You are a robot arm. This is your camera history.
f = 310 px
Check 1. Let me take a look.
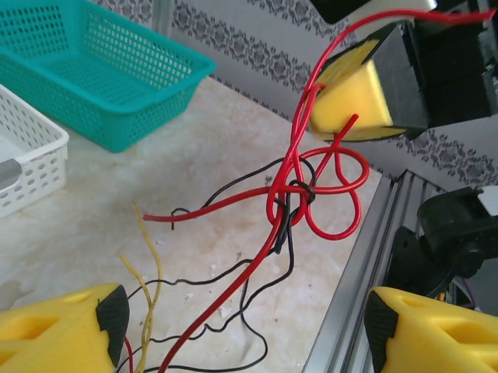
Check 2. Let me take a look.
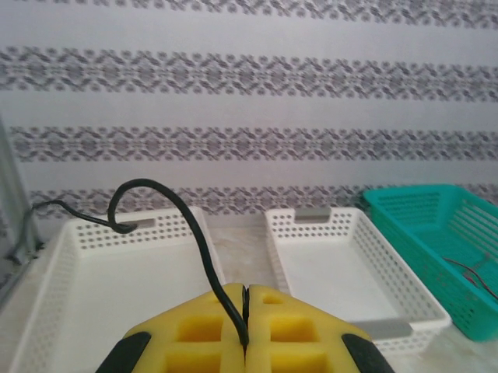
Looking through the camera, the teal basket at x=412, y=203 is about 710 mm away.
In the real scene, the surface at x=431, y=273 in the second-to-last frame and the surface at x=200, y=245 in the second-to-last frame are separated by 299 mm, point to point.
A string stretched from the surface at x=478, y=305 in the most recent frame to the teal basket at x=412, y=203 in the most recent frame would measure 316 mm.
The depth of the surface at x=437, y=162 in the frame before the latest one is 650 mm.
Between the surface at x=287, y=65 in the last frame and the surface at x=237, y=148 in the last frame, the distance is 183 mm.
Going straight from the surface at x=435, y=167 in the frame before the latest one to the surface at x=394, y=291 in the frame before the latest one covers 686 mm.
